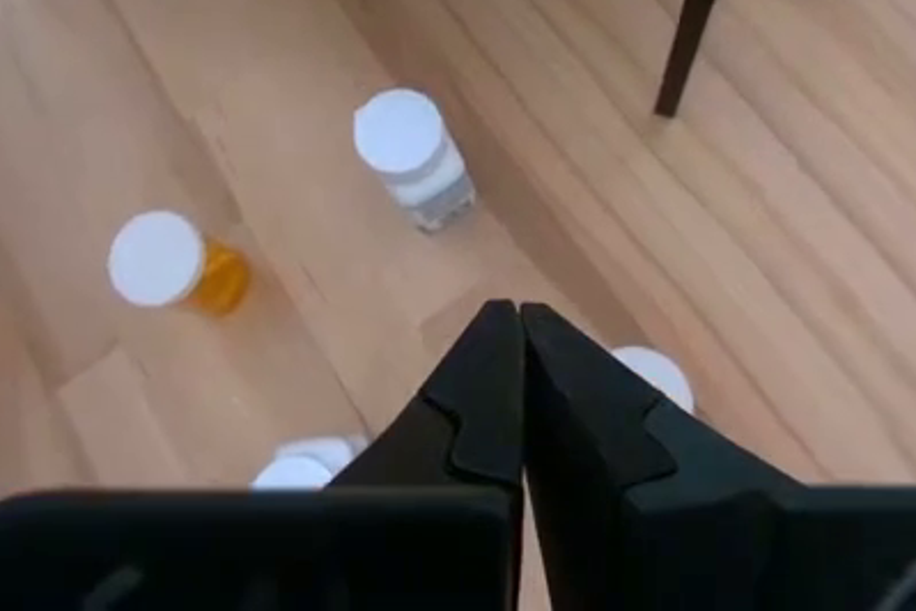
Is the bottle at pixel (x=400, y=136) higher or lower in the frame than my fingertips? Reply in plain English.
In the frame, the bottle at pixel (x=400, y=136) appears higher than the fingertips.

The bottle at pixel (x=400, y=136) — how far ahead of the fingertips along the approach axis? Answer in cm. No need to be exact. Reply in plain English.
Looking down the gripper's axis, the fingertips are behind the bottle at pixel (x=400, y=136) by 21 cm.

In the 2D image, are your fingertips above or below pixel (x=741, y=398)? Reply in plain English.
The fingertips appear above pixel (x=741, y=398) in the 2D image.

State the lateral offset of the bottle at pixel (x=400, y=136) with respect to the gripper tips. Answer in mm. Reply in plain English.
Compared with the fingertips, the bottle at pixel (x=400, y=136) sits off to the side by 34 mm left.

